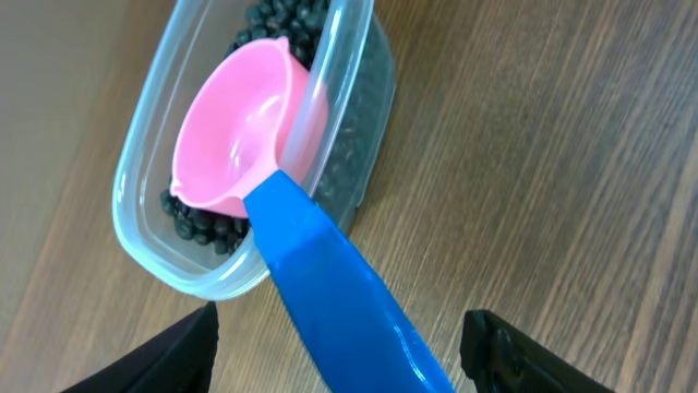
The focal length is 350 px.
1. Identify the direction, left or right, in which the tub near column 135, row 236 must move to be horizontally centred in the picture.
Right
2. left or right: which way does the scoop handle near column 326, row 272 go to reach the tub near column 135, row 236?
Left
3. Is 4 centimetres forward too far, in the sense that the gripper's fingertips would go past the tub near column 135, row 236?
Nope
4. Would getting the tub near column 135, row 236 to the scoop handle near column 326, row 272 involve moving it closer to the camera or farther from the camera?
Closer
